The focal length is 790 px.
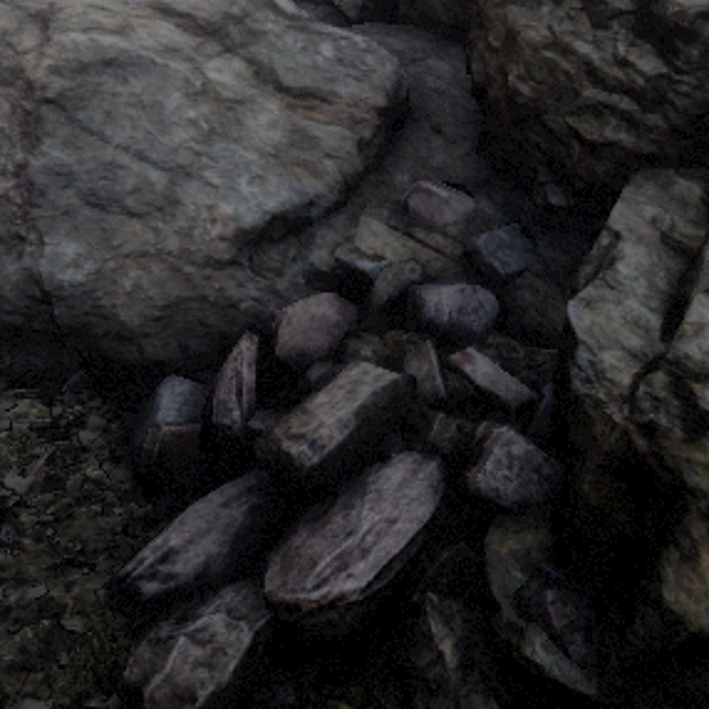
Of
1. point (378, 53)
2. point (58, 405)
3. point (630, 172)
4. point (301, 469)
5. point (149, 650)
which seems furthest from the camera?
point (378, 53)

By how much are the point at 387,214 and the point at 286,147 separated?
108cm

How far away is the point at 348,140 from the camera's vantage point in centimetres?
751

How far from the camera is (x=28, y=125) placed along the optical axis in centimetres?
703

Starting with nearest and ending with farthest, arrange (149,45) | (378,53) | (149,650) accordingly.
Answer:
(149,650), (149,45), (378,53)

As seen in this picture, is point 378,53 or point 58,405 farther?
point 378,53

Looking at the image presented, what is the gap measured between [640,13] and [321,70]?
3.07 metres

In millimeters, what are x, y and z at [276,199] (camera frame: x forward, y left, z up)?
(7140, 624, 1369)

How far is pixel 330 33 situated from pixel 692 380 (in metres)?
5.45

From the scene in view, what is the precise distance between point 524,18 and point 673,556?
4773 mm

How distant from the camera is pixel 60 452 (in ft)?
20.3

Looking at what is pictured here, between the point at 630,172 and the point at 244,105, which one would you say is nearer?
the point at 630,172

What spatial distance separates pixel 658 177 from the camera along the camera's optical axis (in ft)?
18.8

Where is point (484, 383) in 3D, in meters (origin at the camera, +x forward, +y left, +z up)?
(5.67, -0.97, -0.20)

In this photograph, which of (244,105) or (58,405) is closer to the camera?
(58,405)

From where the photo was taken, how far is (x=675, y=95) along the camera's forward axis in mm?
5612

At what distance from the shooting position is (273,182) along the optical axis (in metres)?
7.18

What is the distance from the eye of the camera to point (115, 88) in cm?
712

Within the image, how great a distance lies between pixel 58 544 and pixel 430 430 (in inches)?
97.4

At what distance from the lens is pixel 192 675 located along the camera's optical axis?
449 cm

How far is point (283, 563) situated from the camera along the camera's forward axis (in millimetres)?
4823

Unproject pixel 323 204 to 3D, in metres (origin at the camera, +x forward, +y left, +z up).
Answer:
(7.31, 0.22, 1.37)

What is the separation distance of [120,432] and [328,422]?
203 cm
